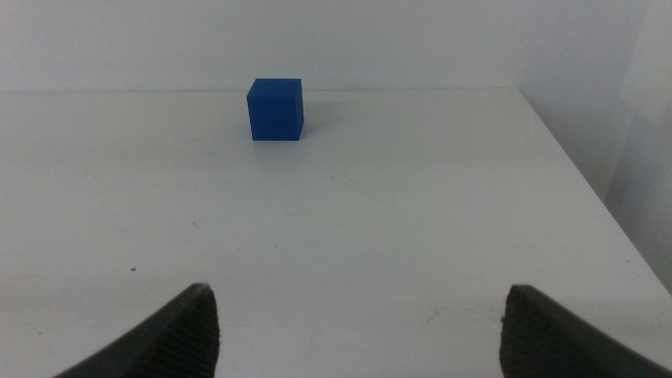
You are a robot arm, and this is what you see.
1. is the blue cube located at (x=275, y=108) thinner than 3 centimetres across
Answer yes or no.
no
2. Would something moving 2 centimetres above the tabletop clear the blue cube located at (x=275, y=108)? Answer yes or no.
no
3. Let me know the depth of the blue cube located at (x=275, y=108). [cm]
~49.8 centimetres
